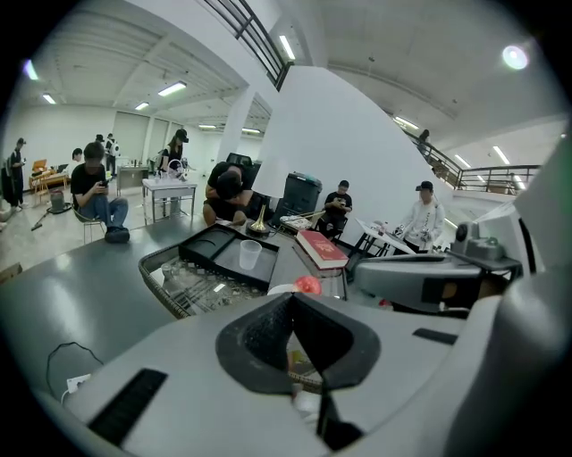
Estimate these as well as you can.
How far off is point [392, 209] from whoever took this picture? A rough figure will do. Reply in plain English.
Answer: Point [392, 209] sits about 2.3 metres away.
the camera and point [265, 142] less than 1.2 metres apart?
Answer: No.
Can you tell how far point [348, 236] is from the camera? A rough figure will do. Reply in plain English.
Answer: I'd say 2.7 metres.
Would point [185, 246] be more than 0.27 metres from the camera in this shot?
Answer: Yes.
